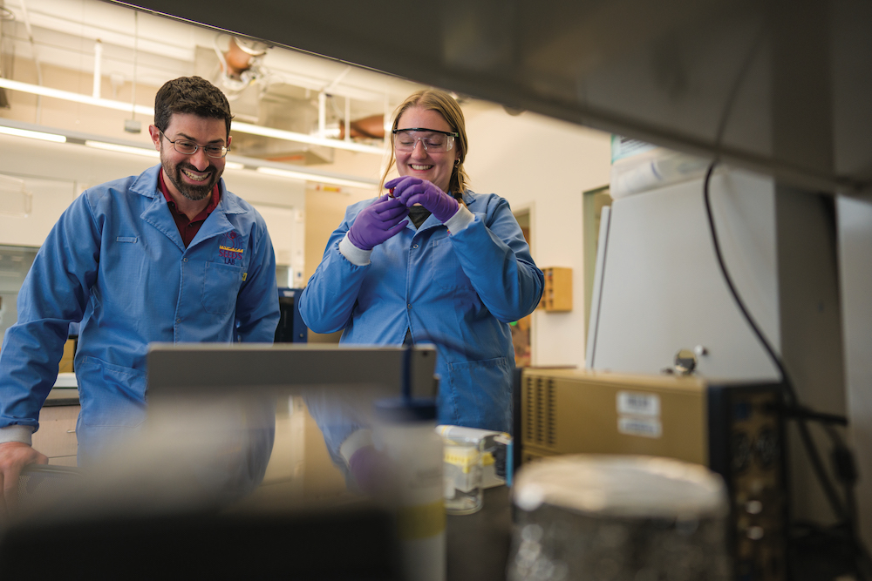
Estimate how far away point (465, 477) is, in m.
0.785
